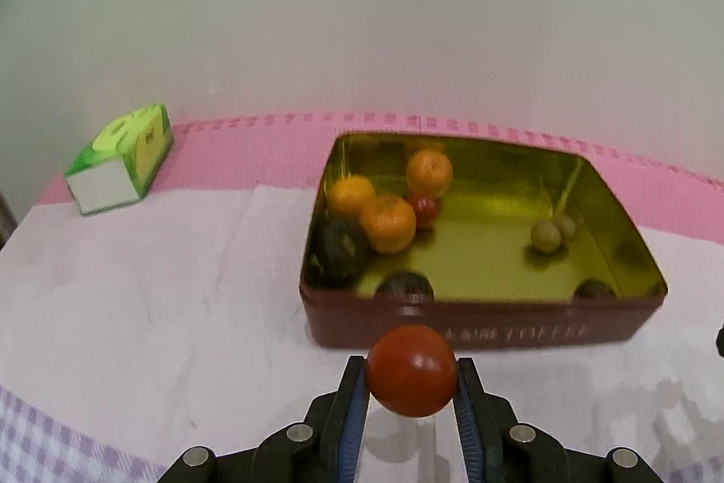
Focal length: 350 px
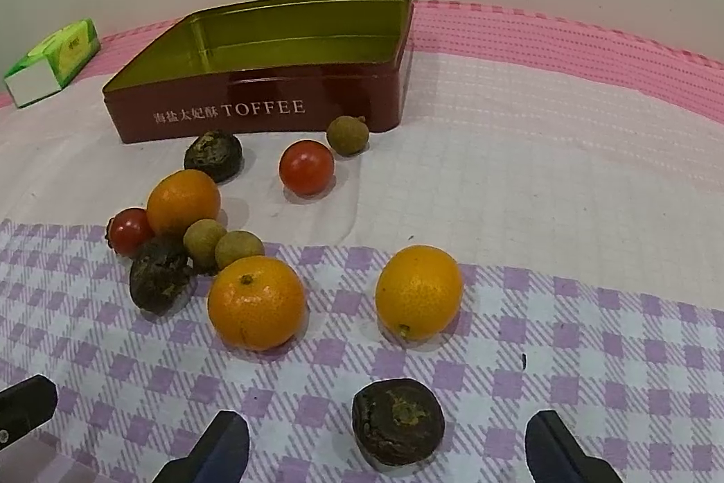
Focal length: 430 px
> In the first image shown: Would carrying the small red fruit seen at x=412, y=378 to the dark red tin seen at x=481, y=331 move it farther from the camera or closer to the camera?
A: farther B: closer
A
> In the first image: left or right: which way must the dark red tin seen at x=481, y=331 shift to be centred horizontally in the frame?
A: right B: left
B
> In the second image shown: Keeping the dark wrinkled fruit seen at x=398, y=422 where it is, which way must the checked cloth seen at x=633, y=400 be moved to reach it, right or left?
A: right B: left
B
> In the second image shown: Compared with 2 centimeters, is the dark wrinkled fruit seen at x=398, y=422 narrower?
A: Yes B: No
B
